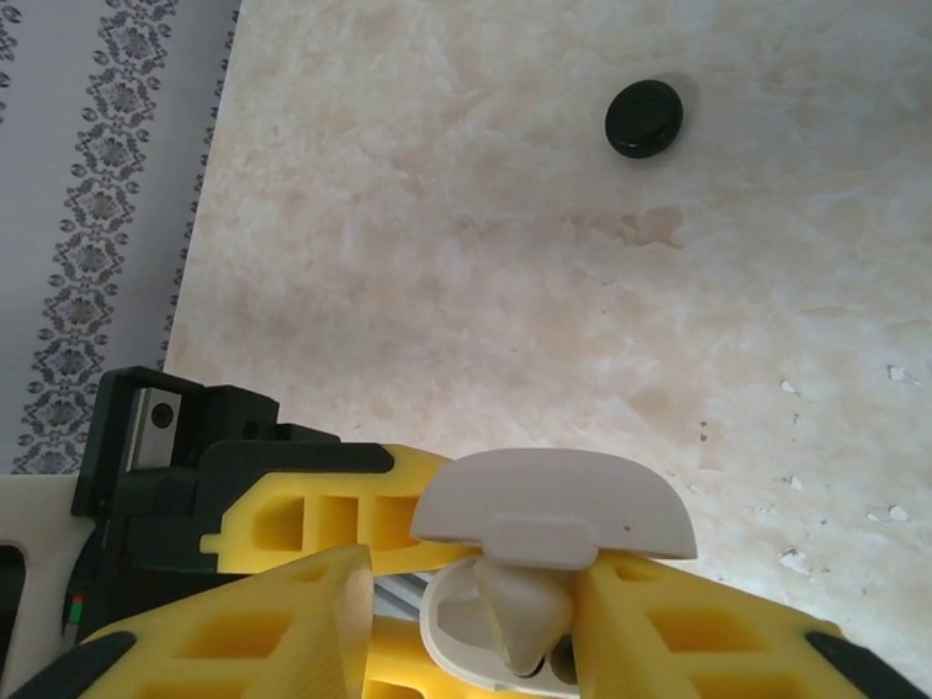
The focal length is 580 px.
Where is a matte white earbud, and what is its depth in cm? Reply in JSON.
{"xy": [517, 613], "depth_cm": 8.6}
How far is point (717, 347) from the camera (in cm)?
34.8
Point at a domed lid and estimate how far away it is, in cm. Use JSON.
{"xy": [554, 510], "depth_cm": 8.3}
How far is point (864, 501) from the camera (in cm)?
30.4
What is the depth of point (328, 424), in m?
0.51
